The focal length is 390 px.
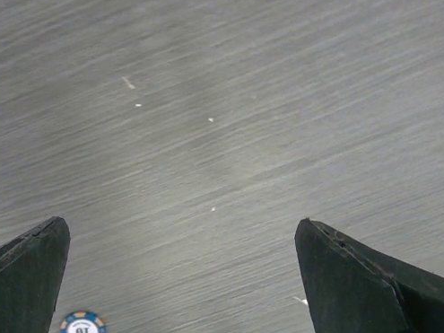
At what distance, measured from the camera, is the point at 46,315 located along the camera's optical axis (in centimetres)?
11.8

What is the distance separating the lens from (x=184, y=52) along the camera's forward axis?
0.283 metres

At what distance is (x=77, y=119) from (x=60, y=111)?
0.045ft

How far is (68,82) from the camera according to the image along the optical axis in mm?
279

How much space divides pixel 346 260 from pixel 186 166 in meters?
0.213

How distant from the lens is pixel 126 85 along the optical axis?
0.933 feet

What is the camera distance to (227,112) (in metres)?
0.299

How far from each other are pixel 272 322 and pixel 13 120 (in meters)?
0.280

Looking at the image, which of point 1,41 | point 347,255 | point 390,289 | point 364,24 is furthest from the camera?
point 364,24

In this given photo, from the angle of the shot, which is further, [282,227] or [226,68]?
[282,227]

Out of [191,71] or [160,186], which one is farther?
[160,186]

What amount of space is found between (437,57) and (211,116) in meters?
0.177

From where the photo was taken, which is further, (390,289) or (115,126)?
(115,126)

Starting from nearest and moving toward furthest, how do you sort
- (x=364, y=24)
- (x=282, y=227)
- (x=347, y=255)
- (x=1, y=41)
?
1. (x=347, y=255)
2. (x=1, y=41)
3. (x=364, y=24)
4. (x=282, y=227)

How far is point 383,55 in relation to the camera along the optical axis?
0.301 meters

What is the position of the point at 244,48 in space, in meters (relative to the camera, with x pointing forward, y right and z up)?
(0.287, 0.016, 0.086)

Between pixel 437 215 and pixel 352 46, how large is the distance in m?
0.166

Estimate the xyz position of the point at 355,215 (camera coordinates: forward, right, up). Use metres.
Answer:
(0.336, 0.113, -0.042)

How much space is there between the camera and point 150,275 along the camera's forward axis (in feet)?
1.083

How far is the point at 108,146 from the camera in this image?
0.968 ft

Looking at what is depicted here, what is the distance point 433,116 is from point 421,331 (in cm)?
28.7

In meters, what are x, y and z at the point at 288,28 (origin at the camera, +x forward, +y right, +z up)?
(0.287, 0.048, 0.100)

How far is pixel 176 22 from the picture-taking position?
0.909ft
